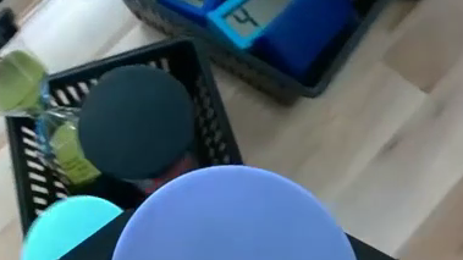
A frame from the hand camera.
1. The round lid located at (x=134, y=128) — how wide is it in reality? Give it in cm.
Best guess: 4.4 centimetres.
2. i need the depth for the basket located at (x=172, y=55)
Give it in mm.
Roughly 220 millimetres.
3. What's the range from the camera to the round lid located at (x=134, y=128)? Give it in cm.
That's 15.0 centimetres.
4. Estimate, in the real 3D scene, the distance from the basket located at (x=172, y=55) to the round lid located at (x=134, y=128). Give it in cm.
Best guess: 8.5 centimetres.
